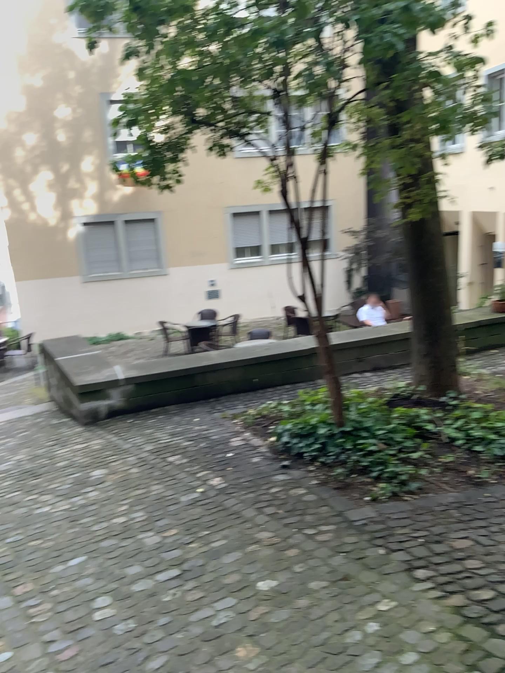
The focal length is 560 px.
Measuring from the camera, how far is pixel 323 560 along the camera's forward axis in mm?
2656

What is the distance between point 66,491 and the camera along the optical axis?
3779 millimetres

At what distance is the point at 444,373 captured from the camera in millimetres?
4793

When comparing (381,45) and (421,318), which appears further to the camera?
(421,318)

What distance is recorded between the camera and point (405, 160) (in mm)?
4023

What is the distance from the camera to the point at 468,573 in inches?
97.6

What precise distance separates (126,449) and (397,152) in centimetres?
305

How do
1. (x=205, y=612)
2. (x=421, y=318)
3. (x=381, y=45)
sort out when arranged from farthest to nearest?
(x=421, y=318)
(x=381, y=45)
(x=205, y=612)

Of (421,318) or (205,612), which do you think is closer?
(205,612)

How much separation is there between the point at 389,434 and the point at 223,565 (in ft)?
5.90

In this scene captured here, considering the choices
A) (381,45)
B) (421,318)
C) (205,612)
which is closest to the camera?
(205,612)

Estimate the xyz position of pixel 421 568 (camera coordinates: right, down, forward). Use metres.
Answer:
(0.76, 1.08, 2.54)

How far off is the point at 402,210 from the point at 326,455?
2.05 meters

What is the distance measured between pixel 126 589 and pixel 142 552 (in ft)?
1.04

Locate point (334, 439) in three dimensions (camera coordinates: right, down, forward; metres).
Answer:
(0.59, 0.78, 4.00)

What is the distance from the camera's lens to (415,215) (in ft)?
14.8

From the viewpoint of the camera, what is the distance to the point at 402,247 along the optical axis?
4676 mm

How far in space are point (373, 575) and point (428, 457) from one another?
1.41 m

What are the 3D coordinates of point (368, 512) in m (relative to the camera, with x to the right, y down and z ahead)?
(0.65, 1.02, 3.11)

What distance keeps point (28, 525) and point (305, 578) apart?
174 centimetres

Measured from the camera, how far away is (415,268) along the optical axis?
4609 mm

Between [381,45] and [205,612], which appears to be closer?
[205,612]

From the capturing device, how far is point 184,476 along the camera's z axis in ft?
12.6
